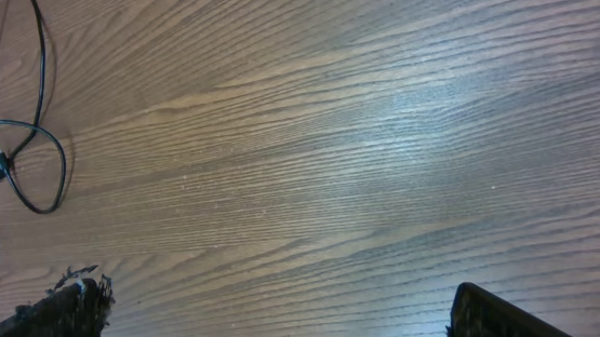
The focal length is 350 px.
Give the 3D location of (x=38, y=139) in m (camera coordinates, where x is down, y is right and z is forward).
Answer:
(-0.038, -0.348, 0.447)

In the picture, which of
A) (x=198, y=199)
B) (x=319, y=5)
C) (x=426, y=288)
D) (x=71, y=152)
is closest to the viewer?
(x=426, y=288)

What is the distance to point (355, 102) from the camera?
30.7cm

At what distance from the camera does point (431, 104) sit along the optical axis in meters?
0.286

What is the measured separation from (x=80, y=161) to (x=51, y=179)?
61 mm

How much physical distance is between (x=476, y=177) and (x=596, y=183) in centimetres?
7.5

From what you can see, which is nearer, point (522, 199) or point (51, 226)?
point (522, 199)

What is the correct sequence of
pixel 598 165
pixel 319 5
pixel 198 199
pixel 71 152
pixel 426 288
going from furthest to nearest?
1. pixel 71 152
2. pixel 198 199
3. pixel 319 5
4. pixel 426 288
5. pixel 598 165

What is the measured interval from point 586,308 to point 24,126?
632mm

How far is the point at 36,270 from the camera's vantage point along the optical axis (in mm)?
460

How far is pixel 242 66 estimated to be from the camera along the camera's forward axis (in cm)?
34.2

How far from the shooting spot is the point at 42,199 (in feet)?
1.474

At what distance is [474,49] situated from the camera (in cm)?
27.5

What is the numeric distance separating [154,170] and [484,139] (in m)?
0.324

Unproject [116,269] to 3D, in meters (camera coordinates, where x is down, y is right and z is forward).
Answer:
(0.122, -0.221, 0.409)

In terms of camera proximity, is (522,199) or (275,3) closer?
(522,199)

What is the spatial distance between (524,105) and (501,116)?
1.7cm

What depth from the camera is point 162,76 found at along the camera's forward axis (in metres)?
0.375

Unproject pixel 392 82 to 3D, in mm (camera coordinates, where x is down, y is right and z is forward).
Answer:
(-71, 77, 296)

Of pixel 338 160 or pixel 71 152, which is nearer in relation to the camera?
pixel 338 160

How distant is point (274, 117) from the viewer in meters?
0.333

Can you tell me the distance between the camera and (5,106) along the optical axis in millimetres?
468

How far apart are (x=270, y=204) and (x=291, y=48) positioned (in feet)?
0.485
